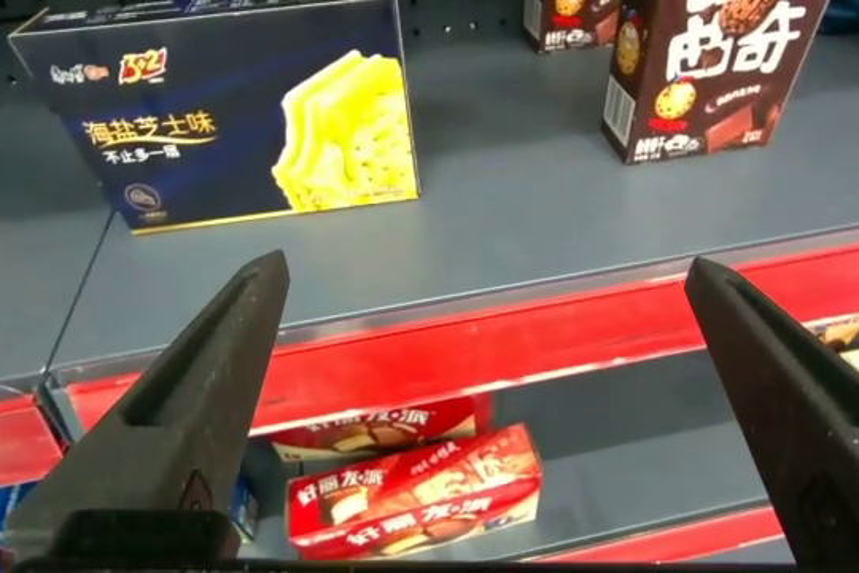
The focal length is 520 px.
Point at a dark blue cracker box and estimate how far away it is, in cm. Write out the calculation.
Pixel: (228, 118)
Edge pixels: (62, 124), (405, 85)
Apparent size = √((405 − 62)² + (124 − 85)²) = 345 px
Actual size ≈ 15.7 cm
Distance from the camera = focal length × actual size / apparent size = 520 × 15.7 / 345 = 23.7 cm
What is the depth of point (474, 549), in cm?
54.8
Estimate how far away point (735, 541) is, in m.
0.624
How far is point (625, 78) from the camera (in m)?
0.283
